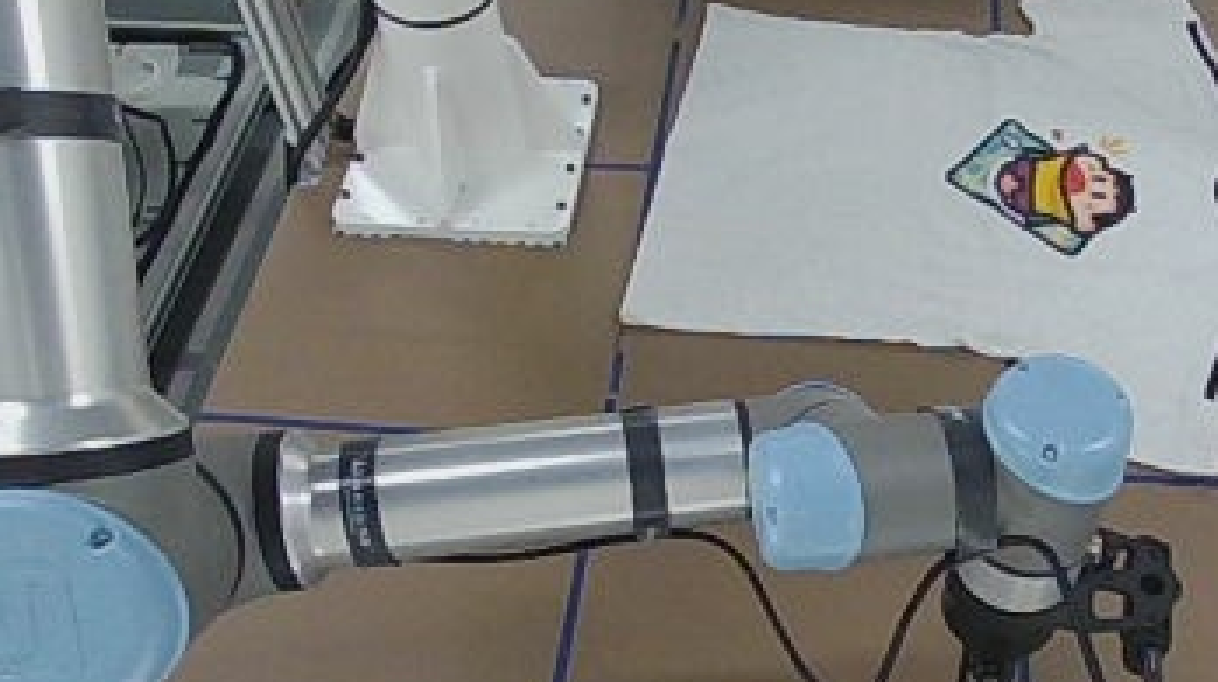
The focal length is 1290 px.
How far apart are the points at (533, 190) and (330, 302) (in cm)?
25.3
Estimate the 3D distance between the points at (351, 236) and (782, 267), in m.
0.471
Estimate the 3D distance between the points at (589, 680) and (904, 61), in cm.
90.1
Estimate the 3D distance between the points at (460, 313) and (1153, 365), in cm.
71.7
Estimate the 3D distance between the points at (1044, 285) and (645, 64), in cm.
58.2
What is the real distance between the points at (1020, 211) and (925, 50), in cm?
29.8
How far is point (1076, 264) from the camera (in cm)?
139.3
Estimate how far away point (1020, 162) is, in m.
1.484
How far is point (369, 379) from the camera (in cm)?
130.4
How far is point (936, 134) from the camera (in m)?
1.512
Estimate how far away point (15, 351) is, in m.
0.570
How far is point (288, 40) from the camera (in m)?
1.362
